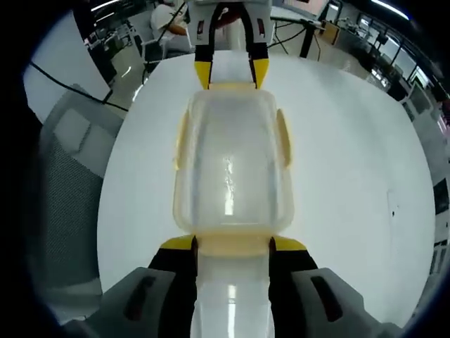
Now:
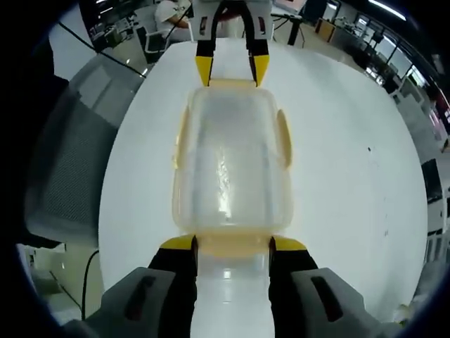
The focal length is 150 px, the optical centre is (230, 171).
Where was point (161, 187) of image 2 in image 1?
hidden
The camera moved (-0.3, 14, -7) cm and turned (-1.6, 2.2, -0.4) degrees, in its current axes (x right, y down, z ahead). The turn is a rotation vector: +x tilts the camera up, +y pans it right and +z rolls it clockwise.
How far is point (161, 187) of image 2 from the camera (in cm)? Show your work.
Same point in image 1: hidden, so can't triangulate
Estimated depth: about 21.4 cm
